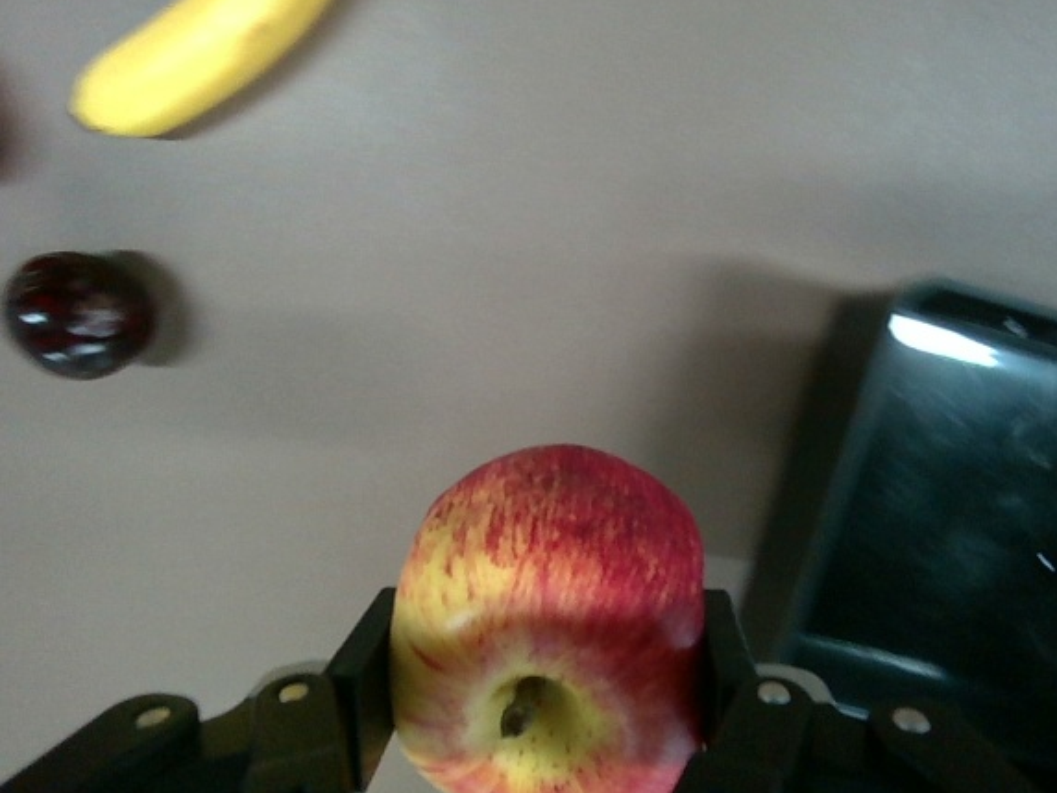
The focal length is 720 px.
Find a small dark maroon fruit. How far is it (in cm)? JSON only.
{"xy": [74, 315], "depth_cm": 32.7}
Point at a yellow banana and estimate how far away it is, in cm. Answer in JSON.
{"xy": [222, 26], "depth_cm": 29.7}
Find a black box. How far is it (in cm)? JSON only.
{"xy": [998, 535], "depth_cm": 40.8}
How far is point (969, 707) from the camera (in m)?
0.436
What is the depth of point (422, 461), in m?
0.400
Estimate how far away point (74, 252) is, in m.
0.365
